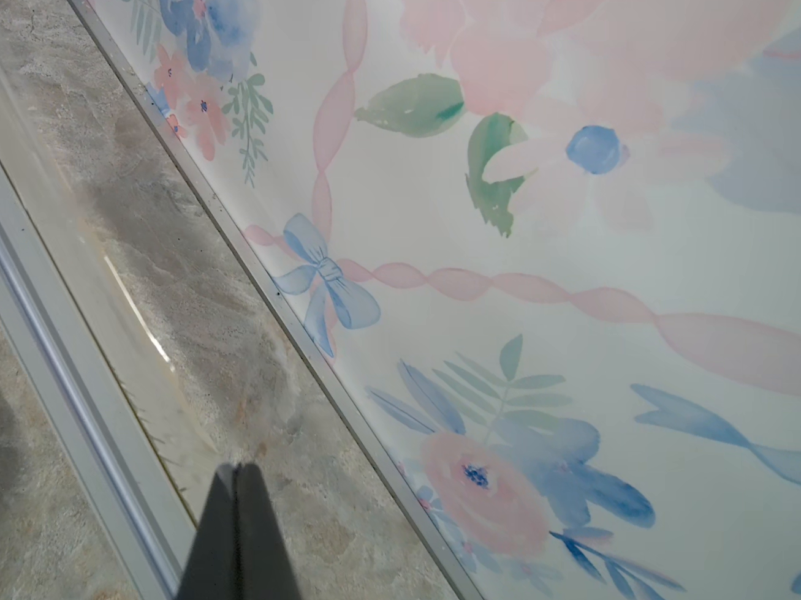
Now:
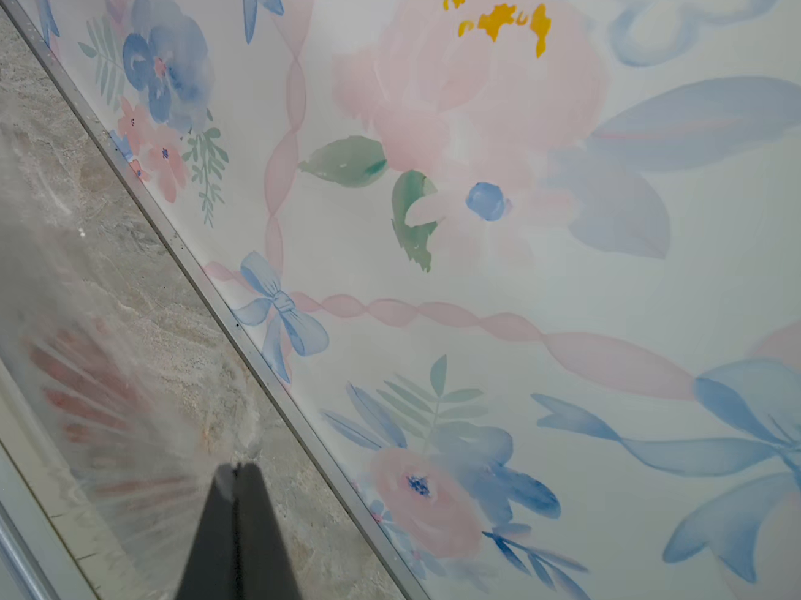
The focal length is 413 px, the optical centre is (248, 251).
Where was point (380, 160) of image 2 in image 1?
[456, 103]
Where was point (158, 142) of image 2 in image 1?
[196, 93]
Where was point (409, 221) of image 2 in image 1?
[488, 176]
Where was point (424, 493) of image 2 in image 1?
[482, 484]
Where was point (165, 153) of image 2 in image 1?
[203, 105]
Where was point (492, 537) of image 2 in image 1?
[561, 538]
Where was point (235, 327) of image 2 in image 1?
[275, 295]
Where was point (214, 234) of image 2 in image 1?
[255, 195]
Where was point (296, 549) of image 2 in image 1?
[337, 532]
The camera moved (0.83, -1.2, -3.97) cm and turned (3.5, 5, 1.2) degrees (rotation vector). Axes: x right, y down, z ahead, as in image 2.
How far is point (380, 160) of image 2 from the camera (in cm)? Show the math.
Same point in image 1: (456, 103)
Lens distortion: small, but non-square pixels can throw off triangulation
Depth by eye ~ 37.2 cm
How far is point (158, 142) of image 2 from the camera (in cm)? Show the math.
Same point in image 1: (196, 93)
Lens distortion: small, but non-square pixels can throw off triangulation
Depth by eye ~ 54.8 cm
